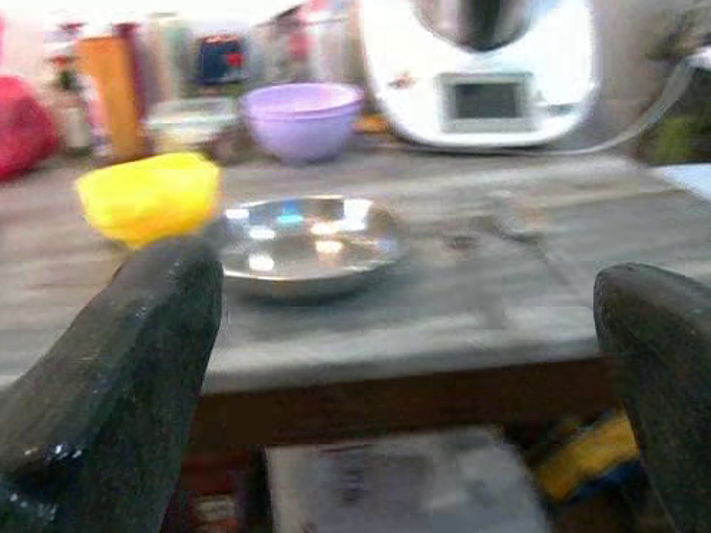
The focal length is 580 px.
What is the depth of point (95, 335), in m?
0.067
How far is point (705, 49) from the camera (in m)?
0.830
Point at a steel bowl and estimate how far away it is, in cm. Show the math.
Position in the image: (301, 248)
Edges: (222, 247), (404, 247)
Span in the image = 404 - 222 = 182 px
Physical span ~ 14.2 cm
Depth = focal length * physical span / span in the image = 580 * 14.2 / 182 = 45.3 cm
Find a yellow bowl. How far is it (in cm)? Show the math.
Position in the image: (139, 202)
Edges: (85, 216), (217, 183)
Span in the image = sqrt((217 - 85)**2 + (216 - 183)**2) = 136 px
Physical span ~ 10.3 cm
Depth = focal length * physical span / span in the image = 580 * 10.3 / 136 = 43.9 cm
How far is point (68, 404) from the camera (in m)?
0.059
